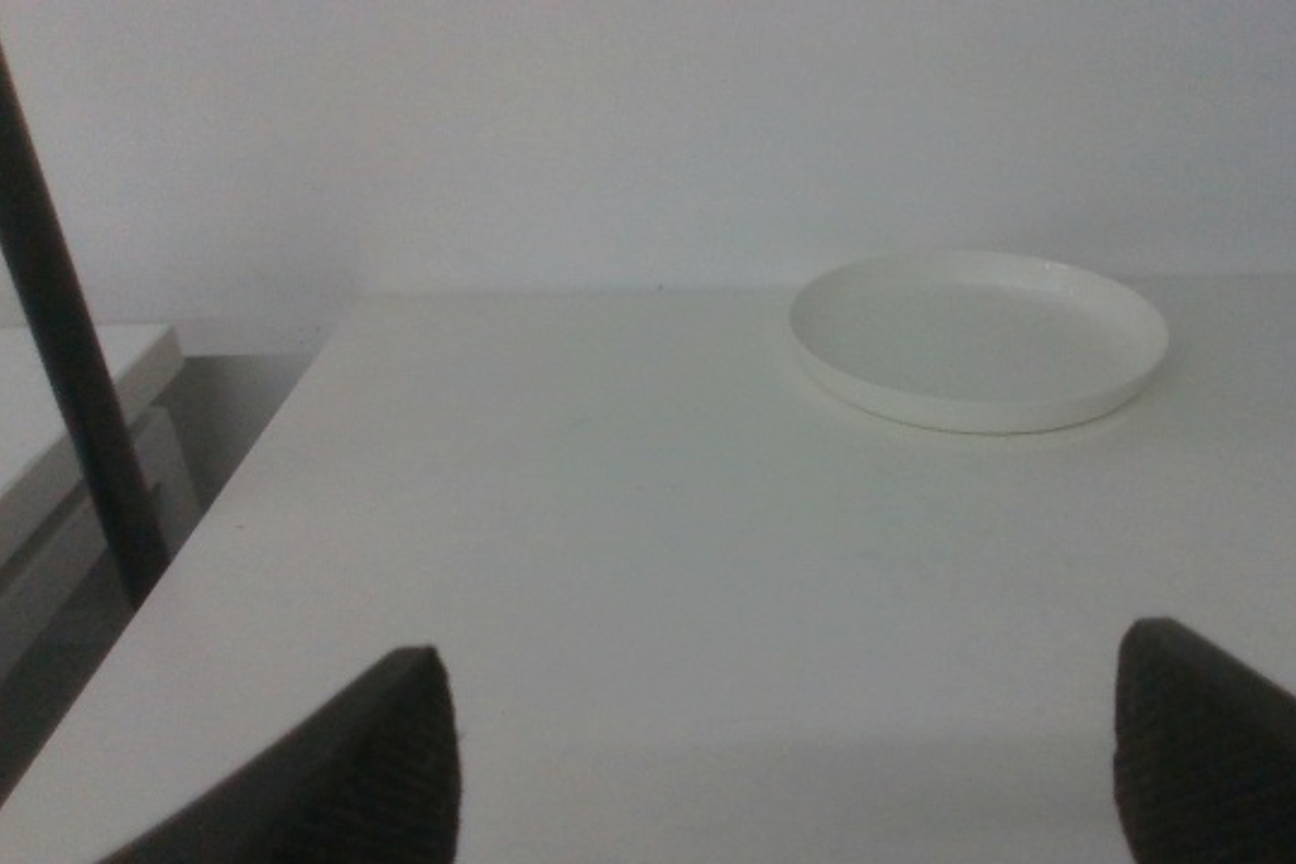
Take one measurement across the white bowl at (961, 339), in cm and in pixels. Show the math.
Physical span ≈ 18.0 cm
Opposite edges: (798, 343), (1167, 343)
Apparent span = 1167 − 798 = 369 px
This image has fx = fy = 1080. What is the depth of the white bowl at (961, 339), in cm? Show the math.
Depth = focal length × physical span / apparent span = 1080 × 18.0 / 369 = 52.7 cm
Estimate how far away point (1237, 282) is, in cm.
63.8
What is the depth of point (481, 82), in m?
0.579
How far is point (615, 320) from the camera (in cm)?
60.8
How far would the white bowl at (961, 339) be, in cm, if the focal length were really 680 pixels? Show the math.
Depth = focal length × physical span / apparent span = 680 × 18.0 / 369 = 33.2 cm
